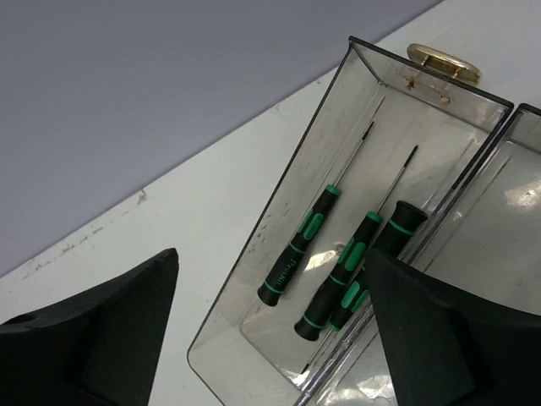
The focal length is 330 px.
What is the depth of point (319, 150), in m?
0.209
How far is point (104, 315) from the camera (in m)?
0.086
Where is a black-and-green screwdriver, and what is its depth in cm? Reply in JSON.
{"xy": [286, 266], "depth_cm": 24.1}
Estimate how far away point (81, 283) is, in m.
0.395
